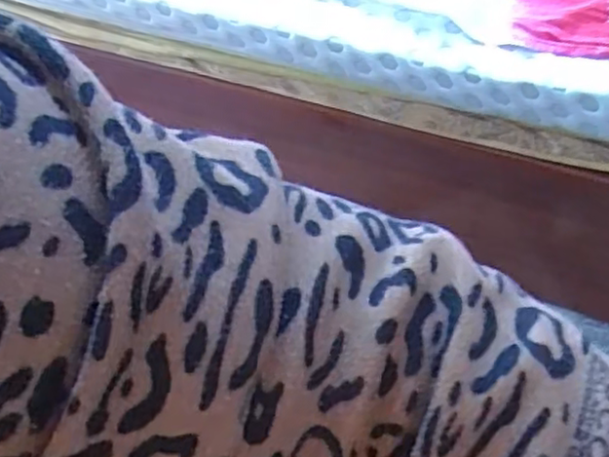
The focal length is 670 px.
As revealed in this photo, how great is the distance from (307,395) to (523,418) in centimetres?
5.1

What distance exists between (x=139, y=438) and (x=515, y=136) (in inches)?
21.61

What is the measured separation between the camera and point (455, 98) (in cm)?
61.6

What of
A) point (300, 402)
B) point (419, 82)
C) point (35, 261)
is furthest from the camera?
point (419, 82)

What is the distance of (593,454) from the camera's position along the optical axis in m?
0.16

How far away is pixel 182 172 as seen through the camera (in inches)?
6.50

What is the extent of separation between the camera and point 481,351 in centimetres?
16.6

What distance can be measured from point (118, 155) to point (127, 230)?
0.055 feet

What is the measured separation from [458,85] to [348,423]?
489 millimetres

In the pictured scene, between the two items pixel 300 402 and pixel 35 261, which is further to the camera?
pixel 300 402

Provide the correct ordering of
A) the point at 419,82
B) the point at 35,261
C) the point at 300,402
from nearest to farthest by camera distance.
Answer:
the point at 35,261 < the point at 300,402 < the point at 419,82

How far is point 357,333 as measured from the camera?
165 millimetres

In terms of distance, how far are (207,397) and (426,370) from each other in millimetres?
51

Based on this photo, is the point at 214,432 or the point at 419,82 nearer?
the point at 214,432

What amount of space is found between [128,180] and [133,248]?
15 mm

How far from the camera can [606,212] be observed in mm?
654

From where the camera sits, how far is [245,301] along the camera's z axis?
15.5cm

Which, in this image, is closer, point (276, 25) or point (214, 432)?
point (214, 432)

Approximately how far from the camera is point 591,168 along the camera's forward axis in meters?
0.62

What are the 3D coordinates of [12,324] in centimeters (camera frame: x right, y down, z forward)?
(-5.3, 1.7, 14.0)

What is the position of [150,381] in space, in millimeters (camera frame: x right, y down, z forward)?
(-30, 30, 149)

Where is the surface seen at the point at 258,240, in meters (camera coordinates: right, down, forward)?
(-0.010, 0.002, 0.160)

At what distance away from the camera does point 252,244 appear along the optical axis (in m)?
0.16
